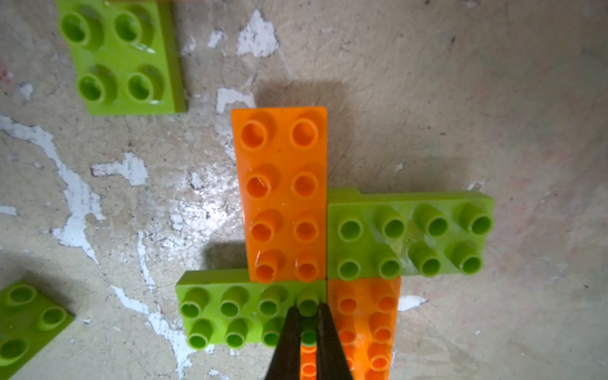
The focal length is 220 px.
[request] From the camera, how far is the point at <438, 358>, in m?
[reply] Looks like 0.135m.
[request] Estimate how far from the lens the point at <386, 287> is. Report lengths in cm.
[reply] It's about 9.3cm away.
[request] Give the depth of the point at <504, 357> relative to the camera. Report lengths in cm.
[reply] Looks like 13.6cm.
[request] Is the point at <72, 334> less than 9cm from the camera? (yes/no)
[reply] no
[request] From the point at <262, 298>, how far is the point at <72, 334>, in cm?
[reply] Best guess: 12.2cm.
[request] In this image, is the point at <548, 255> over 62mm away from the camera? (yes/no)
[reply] yes
